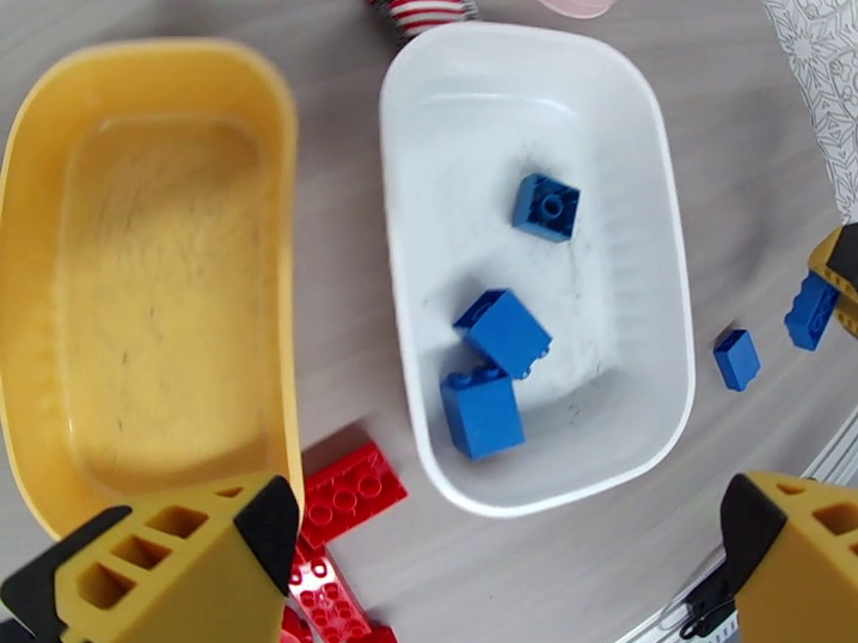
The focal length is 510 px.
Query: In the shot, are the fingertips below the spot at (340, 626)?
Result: No.
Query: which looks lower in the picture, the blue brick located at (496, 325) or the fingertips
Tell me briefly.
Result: The fingertips are lower in the picture.
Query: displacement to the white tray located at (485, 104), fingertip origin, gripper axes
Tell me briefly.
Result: You'd move 0.6cm to the left, 3.9cm up and 25.4cm forward.
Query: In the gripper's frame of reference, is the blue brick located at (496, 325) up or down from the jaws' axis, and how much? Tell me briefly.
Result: Shift 6.0cm down.
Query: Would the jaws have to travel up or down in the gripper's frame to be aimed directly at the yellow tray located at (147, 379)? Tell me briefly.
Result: It's down.
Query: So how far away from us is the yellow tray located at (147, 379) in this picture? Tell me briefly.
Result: Roughly 21.2cm.
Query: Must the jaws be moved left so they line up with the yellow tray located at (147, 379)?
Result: Yes
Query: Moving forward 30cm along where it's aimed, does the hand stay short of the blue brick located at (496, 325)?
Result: No
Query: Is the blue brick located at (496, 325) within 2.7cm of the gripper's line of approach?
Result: No
